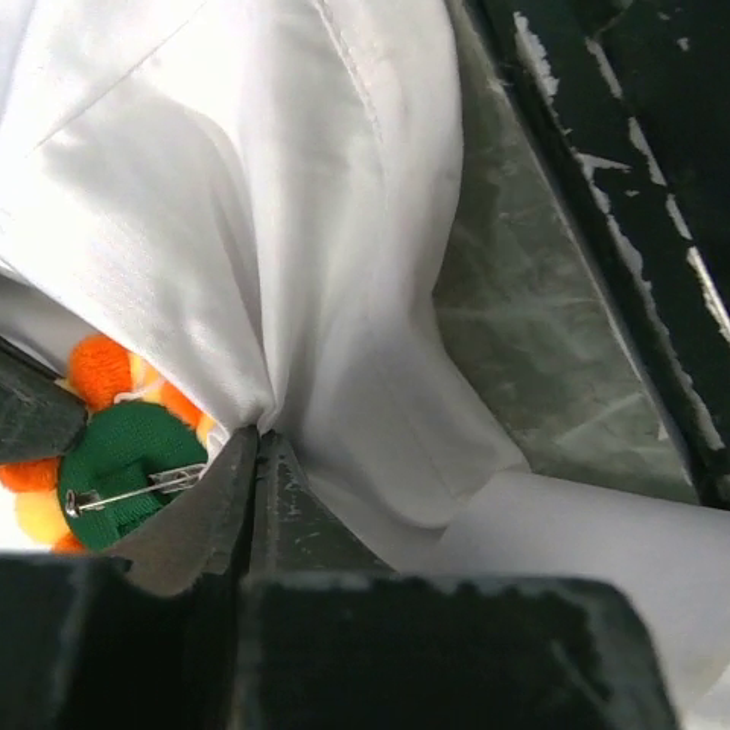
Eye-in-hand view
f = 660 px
the pin at (134,488) distance from viewpoint (m): 0.148
hand lateral shift for the pin at (134,488) (m; count right as positive): -0.029
